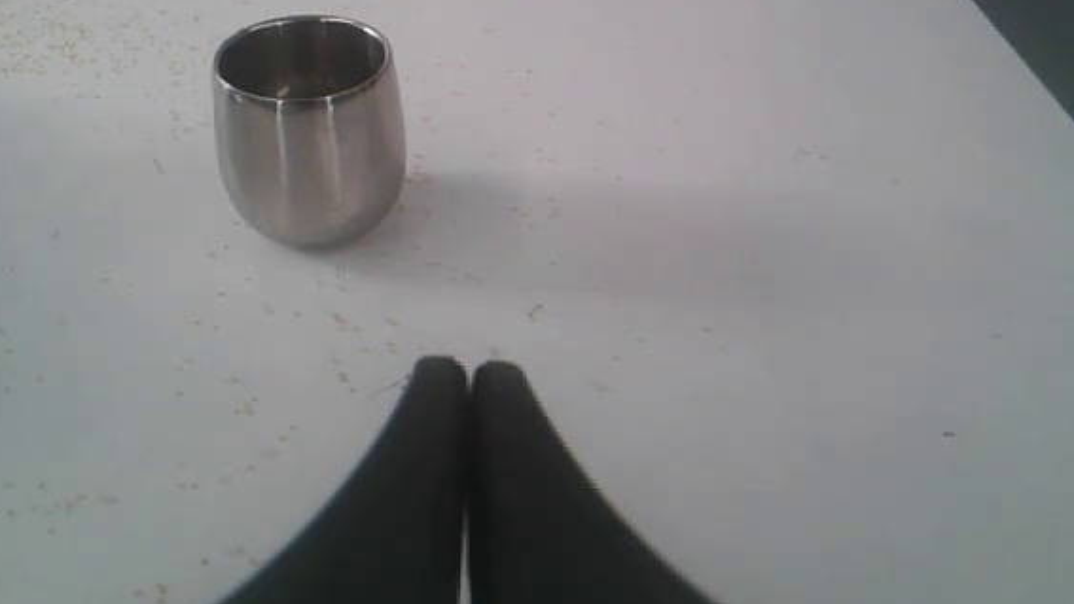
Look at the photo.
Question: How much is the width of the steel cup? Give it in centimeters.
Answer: 7.3 centimeters

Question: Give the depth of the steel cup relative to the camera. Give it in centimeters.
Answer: 35.1 centimeters

